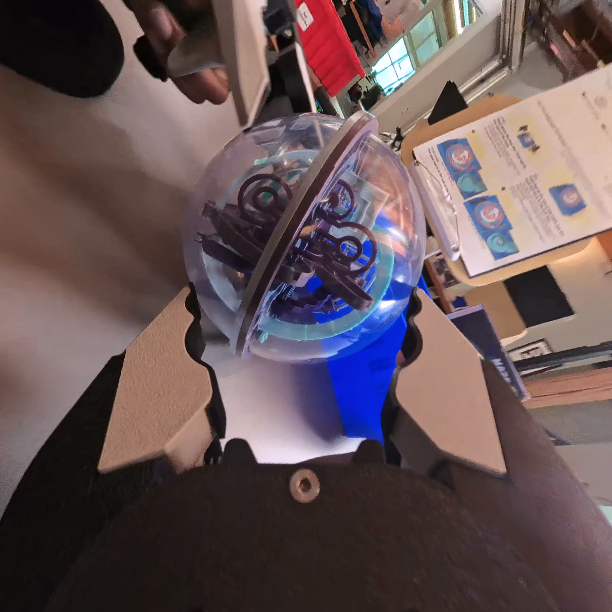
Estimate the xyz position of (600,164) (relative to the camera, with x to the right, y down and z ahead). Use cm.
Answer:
(52.3, -25.1, 45.6)

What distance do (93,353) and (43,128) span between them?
0.462 ft

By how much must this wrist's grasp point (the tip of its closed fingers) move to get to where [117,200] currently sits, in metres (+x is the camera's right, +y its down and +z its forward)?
(-0.127, -0.057, 0.021)

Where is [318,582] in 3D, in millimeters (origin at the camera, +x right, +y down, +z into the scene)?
(2, 42, 39)

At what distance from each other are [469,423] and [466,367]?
2.1 cm

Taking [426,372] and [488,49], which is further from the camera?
[488,49]

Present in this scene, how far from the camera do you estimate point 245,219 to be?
0.369 feet

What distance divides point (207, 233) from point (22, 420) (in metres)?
0.11

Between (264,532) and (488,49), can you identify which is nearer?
(264,532)

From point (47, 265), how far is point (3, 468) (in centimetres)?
9.1

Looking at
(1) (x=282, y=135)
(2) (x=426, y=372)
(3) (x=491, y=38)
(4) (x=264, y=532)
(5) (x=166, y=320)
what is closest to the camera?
(4) (x=264, y=532)

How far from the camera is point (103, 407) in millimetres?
68

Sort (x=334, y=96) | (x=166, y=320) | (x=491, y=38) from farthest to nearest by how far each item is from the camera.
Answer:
(x=491, y=38), (x=334, y=96), (x=166, y=320)

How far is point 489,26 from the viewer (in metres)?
3.60

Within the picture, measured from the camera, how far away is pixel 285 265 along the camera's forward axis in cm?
10.6

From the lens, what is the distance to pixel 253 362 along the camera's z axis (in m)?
0.21

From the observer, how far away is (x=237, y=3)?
0.383ft

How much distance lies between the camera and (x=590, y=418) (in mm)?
4667

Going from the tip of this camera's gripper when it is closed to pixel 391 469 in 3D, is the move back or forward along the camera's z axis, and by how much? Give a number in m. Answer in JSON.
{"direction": "back", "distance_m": 0.101}

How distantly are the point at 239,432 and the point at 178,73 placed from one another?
224 mm

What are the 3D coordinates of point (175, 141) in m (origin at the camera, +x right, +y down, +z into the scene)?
(-0.121, -0.152, 0.238)

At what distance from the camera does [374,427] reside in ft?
0.82

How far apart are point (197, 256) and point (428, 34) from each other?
6680mm

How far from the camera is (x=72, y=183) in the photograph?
0.15 m

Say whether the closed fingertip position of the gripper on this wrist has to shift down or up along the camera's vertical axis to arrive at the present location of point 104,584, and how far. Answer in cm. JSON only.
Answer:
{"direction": "down", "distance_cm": 5.6}

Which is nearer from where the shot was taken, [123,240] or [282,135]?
[282,135]

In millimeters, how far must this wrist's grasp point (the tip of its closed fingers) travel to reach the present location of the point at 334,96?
906
